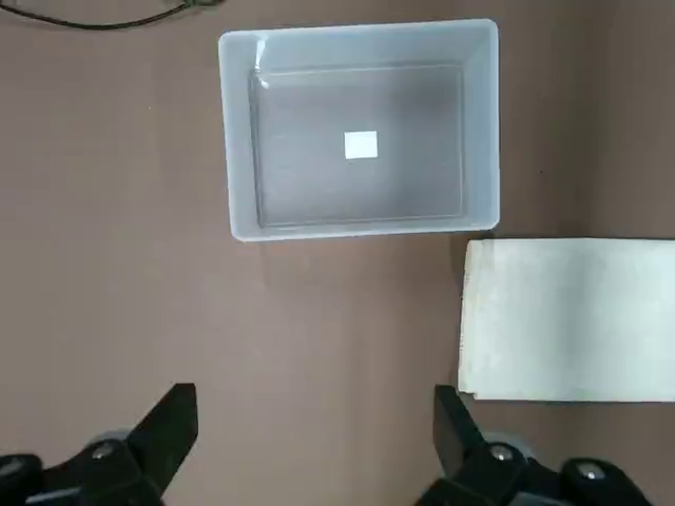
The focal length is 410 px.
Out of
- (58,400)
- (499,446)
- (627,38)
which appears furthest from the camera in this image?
(58,400)

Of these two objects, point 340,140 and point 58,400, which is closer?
point 340,140

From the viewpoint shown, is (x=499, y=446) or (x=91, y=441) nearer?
(x=499, y=446)

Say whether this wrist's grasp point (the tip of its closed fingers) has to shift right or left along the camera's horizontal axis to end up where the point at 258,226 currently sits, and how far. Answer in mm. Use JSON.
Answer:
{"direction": "left", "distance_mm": 107}

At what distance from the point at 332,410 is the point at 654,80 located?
66.4 centimetres

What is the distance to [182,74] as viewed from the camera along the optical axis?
1.886 ft

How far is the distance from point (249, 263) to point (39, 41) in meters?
0.426

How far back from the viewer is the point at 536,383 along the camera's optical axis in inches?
23.96

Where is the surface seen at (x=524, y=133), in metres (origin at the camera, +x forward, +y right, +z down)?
(0.580, 0.264, -0.179)

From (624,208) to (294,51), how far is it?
1.689ft

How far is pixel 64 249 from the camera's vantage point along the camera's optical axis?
0.601 meters

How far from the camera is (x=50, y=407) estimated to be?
2.054 feet

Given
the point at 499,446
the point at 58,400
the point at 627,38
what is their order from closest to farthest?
the point at 499,446 → the point at 627,38 → the point at 58,400

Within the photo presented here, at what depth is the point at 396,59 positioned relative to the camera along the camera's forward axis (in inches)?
21.86

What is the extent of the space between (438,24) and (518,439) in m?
0.593

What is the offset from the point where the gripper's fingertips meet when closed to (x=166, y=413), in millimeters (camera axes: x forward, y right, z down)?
(-37, -42, -5)

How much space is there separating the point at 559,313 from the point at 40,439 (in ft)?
2.671

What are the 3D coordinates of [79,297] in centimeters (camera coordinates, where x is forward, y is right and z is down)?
(60.8, -38.9, 5.8)

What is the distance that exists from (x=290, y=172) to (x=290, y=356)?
273 millimetres

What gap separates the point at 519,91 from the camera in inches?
22.62

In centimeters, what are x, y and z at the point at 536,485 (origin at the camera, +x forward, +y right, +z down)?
(9.2, 4.5, 5.2)

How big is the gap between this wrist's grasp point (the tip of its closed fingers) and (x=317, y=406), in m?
0.500

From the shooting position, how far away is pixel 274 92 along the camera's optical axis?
57.5 cm

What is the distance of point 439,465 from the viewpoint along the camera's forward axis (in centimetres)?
63.1

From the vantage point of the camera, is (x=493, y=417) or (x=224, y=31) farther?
(x=493, y=417)

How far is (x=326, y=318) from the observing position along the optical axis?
610mm

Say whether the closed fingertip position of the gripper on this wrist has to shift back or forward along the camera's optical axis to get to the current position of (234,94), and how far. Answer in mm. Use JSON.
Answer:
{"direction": "forward", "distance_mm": 354}
